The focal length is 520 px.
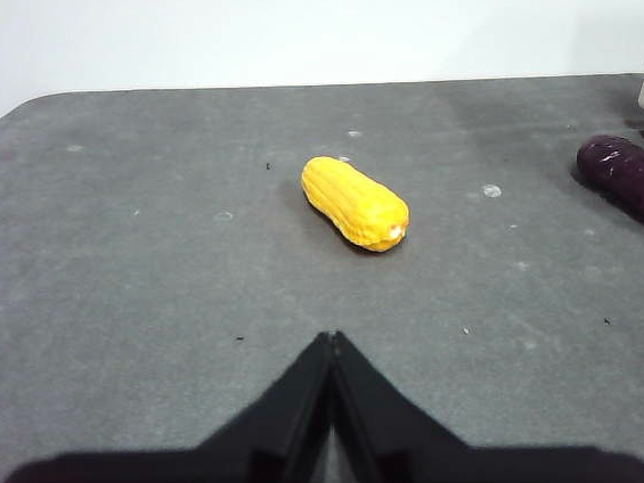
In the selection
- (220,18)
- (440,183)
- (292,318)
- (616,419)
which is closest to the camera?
(616,419)

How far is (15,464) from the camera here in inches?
9.37

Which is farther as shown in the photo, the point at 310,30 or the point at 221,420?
the point at 310,30

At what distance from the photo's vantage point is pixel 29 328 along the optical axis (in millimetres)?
315

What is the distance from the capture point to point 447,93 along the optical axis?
679 millimetres

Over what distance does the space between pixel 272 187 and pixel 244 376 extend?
0.225 m

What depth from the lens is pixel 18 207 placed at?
446mm

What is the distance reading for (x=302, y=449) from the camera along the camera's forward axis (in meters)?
0.086

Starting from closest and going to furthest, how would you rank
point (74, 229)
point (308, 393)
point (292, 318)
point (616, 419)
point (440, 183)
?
point (308, 393) → point (616, 419) → point (292, 318) → point (74, 229) → point (440, 183)

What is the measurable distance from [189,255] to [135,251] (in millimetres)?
42

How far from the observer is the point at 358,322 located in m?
0.312

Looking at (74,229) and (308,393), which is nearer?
(308,393)

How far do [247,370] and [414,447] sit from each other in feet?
0.711

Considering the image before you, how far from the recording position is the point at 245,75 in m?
0.729

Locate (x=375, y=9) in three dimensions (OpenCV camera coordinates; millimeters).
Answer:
(71, -307, 687)

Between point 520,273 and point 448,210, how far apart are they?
0.094m

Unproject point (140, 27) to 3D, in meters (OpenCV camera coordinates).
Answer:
(-0.239, -0.282, 0.692)

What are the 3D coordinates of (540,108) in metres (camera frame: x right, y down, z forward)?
(0.263, -0.160, 0.621)

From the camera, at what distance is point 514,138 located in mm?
545

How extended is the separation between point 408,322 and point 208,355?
119 mm

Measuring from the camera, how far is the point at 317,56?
2.356 feet

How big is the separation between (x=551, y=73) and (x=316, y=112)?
359 mm
